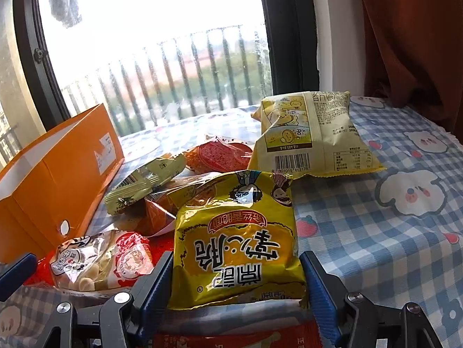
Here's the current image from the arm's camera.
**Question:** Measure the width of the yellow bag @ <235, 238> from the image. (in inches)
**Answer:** 3 inches

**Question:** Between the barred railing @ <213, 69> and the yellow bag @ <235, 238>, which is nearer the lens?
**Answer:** the yellow bag

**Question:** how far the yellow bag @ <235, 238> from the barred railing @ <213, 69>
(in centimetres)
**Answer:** 200 centimetres

